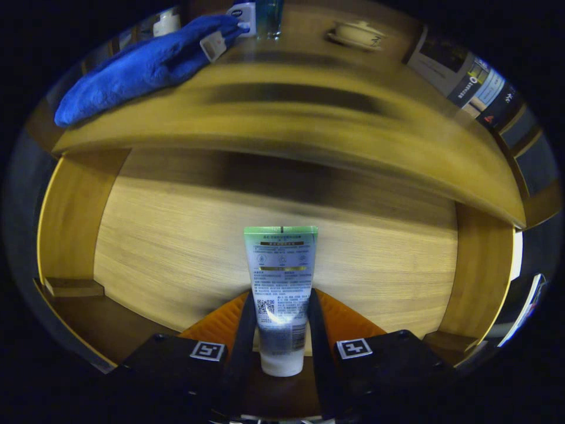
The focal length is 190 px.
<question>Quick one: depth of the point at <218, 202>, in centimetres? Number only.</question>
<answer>19</answer>
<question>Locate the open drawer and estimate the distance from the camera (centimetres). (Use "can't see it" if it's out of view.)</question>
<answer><165, 247>, 17 cm</answer>
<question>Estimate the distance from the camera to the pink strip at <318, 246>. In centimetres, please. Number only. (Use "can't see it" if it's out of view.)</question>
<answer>can't see it</answer>
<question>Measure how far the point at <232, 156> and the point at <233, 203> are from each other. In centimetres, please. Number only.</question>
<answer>6</answer>
